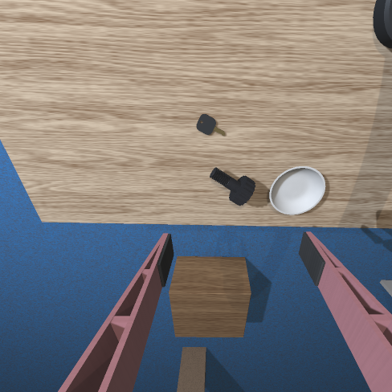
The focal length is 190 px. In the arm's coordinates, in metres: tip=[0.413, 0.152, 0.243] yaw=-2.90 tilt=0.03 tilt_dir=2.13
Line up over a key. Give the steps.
Key: pixel (208, 125)
Spot straight below the gripper: (223, 150)
Error right in the picture: about -0.023 m
Error up in the picture: about 0.039 m
Picture right, in the arm's axes = (cos(yaw), sin(yaw)) = (cos(-2.90), sin(-2.90)) = (-0.971, -0.239)
Picture up, in the arm's axes = (-sin(yaw), cos(yaw)) = (0.239, -0.971)
Move = error right * picture right + error up * picture up = -0.023 * (-0.971, -0.239) + 0.039 * (0.239, -0.971) = (0.032, -0.032) m
New position = tip + move = (0.413, 0.152) + (0.032, -0.032) = (0.445, 0.120) m
Distance to move = sqrt(0.032^2 + (-0.032)^2) = 0.045 m
Lined up before moving (within 0.02 m)? 0.045 >= 0.02, so no
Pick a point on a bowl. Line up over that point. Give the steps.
Bowl: pixel (297, 190)
Spot straight below the gripper: (223, 150)
Error right in the picture: about 0.131 m
Error up in the picture: about -0.075 m
Picture right, in the arm's axes = (cos(yaw), sin(yaw)) = (cos(-2.90), sin(-2.90)) = (-0.971, -0.239)
Picture up, in the arm's axes = (-sin(yaw), cos(yaw)) = (0.239, -0.971)
Move = error right * picture right + error up * picture up = 0.131 * (-0.971, -0.239) + (-0.075) * (0.239, -0.971) = (-0.145, 0.042) m
New position = tip + move = (0.413, 0.152) + (-0.145, 0.042) = (0.268, 0.194) m
Distance to move = sqrt((-0.145)^2 + 0.042^2) = 0.151 m
Lined up before moving (within 0.02 m)? 0.151 >= 0.02, so no
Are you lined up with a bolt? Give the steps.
Bolt: pixel (238, 188)
Spot straight below the gripper: (223, 150)
Error right in the picture: about 0.022 m
Error up in the picture: about -0.053 m
Picture right, in the arm's axes = (cos(yaw), sin(yaw)) = (cos(-2.90), sin(-2.90)) = (-0.971, -0.239)
Picture up, in the arm's axes = (-sin(yaw), cos(yaw)) = (0.239, -0.971)
Move = error right * picture right + error up * picture up = 0.022 * (-0.971, -0.239) + (-0.053) * (0.239, -0.971) = (-0.034, 0.046) m
New position = tip + move = (0.413, 0.152) + (-0.034, 0.046) = (0.379, 0.198) m
Distance to move = sqrt((-0.034)^2 + 0.046^2) = 0.057 m
Lined up (within 0.02 m)? 0.057 >= 0.02, so no
